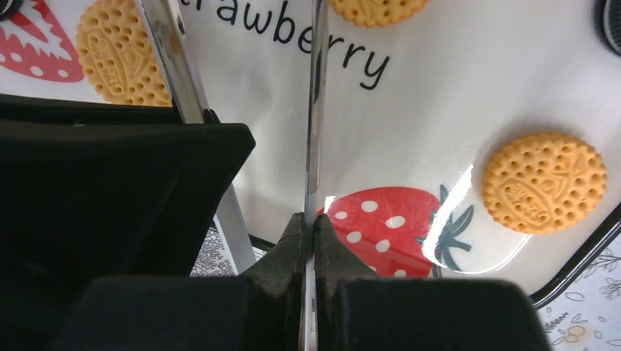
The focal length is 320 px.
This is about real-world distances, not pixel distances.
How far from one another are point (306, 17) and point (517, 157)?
0.108 metres

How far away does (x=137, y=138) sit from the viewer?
0.082 metres

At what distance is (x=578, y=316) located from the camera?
0.181 metres

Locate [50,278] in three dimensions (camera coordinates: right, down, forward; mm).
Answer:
(-61, 23, 72)

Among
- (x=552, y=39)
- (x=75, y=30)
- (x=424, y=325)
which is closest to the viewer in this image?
(x=424, y=325)

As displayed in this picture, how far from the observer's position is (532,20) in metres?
0.123

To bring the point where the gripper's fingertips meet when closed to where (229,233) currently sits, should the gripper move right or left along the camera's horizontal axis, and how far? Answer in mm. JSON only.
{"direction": "left", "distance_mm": 40}

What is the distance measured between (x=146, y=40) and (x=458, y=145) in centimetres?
14.5

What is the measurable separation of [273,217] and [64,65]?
0.129 metres

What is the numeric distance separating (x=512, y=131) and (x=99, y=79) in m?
0.189

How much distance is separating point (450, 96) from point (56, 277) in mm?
149

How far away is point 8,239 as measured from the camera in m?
0.063

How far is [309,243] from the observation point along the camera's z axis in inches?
4.18

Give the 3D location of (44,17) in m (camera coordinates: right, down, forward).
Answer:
(-0.126, -0.075, 0.146)

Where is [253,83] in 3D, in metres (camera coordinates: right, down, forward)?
(-0.028, -0.044, 0.147)

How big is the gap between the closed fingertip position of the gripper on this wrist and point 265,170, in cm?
3.6

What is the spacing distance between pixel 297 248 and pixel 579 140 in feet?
0.411

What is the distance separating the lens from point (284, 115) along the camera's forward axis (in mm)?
151

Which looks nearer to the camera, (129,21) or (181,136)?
(181,136)

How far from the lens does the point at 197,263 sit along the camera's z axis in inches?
7.87

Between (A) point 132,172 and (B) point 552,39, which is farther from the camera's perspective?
(B) point 552,39

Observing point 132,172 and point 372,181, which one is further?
point 372,181

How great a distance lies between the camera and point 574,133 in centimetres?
13.7

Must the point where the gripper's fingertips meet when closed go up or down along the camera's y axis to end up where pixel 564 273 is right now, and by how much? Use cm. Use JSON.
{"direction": "down", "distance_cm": 2.8}

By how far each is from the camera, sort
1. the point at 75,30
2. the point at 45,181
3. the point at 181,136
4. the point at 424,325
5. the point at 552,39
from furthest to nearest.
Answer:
1. the point at 75,30
2. the point at 552,39
3. the point at 181,136
4. the point at 45,181
5. the point at 424,325

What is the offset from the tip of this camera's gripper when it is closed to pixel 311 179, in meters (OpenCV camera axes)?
(0.000, -0.018, 0.010)

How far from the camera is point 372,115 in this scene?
0.480 feet
